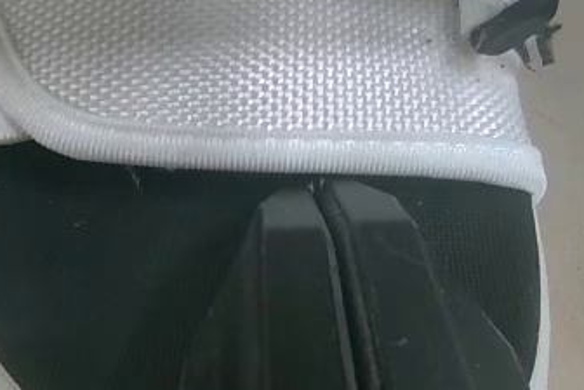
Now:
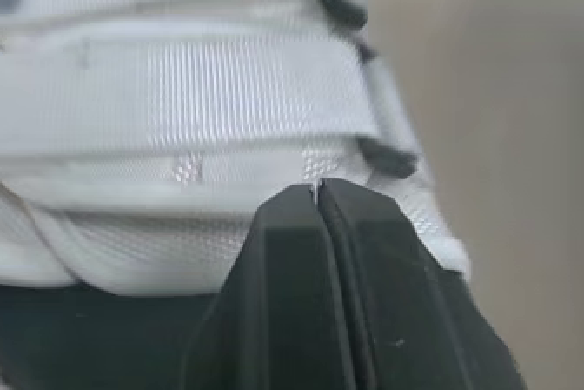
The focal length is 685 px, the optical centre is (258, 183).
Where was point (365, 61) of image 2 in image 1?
moved
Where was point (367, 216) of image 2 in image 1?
on the gripper
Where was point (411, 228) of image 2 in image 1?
on the gripper
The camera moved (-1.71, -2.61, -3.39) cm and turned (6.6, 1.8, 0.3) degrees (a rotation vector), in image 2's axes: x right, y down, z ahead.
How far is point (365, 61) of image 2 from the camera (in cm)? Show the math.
Match in image 1: it moved, so can't triangulate
Depth: about 15.9 cm
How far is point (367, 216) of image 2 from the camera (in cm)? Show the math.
Match in image 1: it moves with the camera, so can't triangulate
Depth: about 7.7 cm
